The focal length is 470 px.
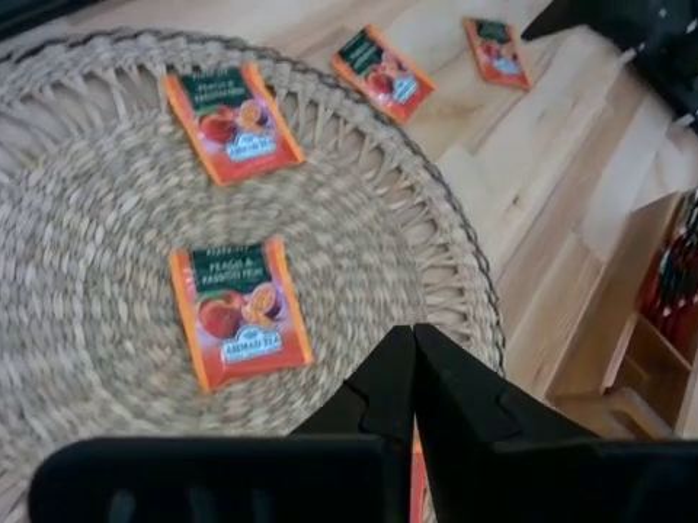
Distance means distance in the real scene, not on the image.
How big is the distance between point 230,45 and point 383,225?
0.164 metres

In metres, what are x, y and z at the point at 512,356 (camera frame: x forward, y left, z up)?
(0.342, -0.122, -0.071)

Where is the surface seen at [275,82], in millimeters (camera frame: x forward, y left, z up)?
(336, 51, 127)

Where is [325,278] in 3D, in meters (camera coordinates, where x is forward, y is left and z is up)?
(0.299, 0.015, -0.011)

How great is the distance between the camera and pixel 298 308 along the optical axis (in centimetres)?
28.6

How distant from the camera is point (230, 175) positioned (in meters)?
0.294

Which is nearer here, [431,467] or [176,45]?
[431,467]

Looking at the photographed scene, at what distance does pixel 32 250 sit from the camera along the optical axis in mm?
241

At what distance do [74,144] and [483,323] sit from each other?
28.1cm

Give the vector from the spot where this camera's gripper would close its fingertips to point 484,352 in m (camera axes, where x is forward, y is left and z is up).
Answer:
(0.220, -0.081, -0.044)

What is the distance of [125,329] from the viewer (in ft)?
0.808

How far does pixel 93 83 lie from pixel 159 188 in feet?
0.241

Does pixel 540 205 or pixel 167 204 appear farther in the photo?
pixel 540 205

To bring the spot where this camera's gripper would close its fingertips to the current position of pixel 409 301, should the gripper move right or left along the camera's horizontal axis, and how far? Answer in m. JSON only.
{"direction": "right", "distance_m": 0.026}

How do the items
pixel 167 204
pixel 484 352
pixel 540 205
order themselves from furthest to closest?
pixel 540 205
pixel 484 352
pixel 167 204

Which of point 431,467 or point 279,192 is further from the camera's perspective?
point 279,192

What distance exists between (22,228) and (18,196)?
0.018 m

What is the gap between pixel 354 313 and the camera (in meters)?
0.300

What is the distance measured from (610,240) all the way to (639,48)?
0.281 m

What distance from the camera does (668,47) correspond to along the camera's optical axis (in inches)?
21.67

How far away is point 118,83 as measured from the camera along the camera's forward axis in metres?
0.287

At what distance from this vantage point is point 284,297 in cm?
28.2

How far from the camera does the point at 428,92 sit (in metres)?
0.400

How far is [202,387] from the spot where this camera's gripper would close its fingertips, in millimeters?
170

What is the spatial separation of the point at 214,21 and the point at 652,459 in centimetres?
37.4

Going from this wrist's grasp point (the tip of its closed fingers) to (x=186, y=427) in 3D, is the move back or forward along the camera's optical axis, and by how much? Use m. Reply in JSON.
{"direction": "forward", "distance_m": 0.134}

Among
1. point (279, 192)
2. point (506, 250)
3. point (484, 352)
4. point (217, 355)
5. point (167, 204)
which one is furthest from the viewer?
point (506, 250)
